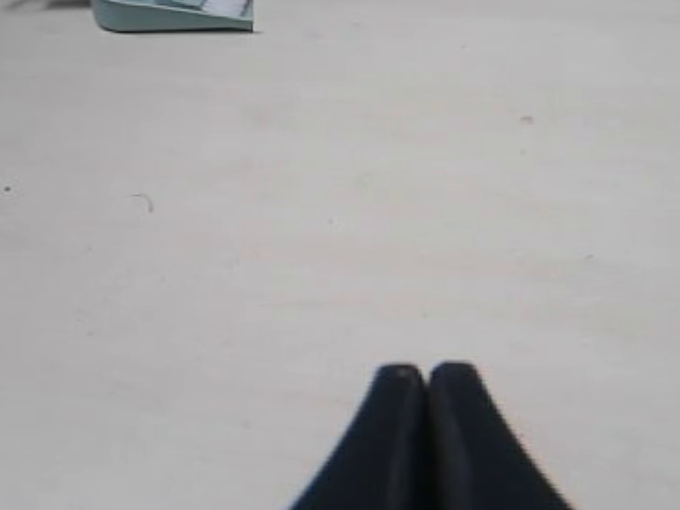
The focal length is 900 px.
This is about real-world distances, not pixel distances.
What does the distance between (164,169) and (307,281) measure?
0.114 m

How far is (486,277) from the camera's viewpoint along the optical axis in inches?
15.22

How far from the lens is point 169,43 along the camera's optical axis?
0.566 metres

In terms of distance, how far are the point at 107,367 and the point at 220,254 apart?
7.5cm

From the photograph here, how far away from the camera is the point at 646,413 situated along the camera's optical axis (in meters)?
0.327

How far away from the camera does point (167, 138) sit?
0.480 meters

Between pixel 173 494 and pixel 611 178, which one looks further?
pixel 611 178

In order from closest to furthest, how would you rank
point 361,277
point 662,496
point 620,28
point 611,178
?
point 662,496
point 361,277
point 611,178
point 620,28

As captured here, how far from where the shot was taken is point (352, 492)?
0.281 ft

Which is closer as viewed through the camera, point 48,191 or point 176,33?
point 48,191

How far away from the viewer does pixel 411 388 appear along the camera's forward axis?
10.8 centimetres

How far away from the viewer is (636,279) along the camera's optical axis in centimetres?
38.2

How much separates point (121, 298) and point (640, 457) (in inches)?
8.43

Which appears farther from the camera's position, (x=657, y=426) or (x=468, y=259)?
(x=468, y=259)

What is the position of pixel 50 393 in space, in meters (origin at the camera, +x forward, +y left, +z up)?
(0.347, 0.105, -0.050)

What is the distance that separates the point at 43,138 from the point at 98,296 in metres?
0.134

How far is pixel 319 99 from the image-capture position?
1.668 feet

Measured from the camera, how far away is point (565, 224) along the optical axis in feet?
1.358

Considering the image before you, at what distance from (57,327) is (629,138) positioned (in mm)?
297

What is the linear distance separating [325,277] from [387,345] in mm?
49

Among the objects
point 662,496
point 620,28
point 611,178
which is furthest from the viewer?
point 620,28

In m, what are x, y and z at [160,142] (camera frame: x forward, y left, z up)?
(0.477, 0.093, 0.059)

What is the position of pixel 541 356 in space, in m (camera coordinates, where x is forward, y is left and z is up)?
(0.350, -0.079, -0.040)
